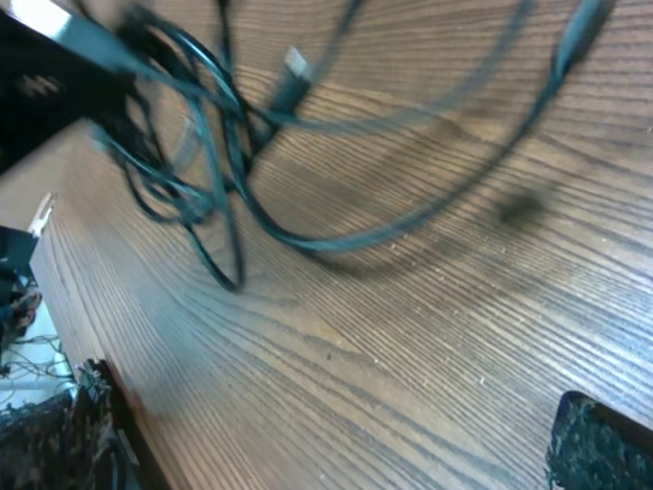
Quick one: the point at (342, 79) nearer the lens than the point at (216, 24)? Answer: yes
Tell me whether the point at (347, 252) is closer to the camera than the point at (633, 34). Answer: no
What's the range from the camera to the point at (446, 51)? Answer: I'd say 12.0 inches.
